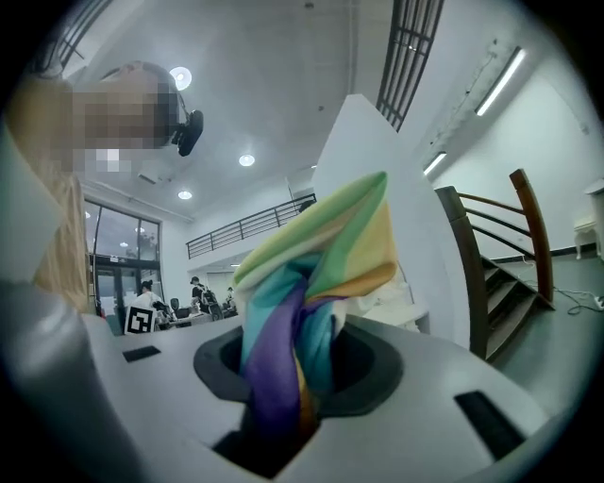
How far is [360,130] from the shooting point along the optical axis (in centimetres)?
76.7

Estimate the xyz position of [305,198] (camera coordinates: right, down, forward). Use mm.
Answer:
(204, -1621, 5467)

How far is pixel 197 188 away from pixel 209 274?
4.666 meters

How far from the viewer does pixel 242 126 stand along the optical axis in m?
3.918

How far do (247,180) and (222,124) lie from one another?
2776 mm

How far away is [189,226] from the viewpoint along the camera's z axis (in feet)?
21.909

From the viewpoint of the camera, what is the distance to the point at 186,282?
18.581ft

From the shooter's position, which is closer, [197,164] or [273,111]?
[273,111]

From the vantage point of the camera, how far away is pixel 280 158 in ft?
18.372

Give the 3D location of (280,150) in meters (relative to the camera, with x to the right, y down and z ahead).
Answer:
(-0.793, -3.677, 5.279)

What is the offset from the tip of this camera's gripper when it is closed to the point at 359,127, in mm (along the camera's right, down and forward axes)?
(398, -796, 656)

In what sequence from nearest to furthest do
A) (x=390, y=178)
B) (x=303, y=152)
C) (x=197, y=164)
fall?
(x=390, y=178) → (x=197, y=164) → (x=303, y=152)

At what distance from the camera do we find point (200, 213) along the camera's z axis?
665.4 cm

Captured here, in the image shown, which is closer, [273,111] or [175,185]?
[273,111]

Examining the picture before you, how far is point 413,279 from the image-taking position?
26.49 inches

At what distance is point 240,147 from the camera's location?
181.68 inches

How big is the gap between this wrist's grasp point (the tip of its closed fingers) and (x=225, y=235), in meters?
6.656

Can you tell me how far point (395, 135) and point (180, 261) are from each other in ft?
27.259

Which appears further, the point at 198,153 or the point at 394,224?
the point at 198,153

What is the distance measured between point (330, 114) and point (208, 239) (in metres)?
7.454

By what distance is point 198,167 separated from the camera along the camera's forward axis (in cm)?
465.2

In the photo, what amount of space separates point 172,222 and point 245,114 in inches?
239.84

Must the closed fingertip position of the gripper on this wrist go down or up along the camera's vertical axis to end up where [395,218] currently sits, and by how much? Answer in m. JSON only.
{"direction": "up", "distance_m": 0.179}

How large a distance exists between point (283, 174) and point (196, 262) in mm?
6008

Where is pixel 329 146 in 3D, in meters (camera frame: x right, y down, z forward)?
(0.354, -1.111, 1.506)

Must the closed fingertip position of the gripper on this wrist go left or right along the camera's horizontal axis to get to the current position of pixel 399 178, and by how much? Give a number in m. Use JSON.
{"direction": "right", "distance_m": 0.517}

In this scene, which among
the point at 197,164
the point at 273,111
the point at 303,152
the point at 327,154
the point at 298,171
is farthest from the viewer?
the point at 298,171
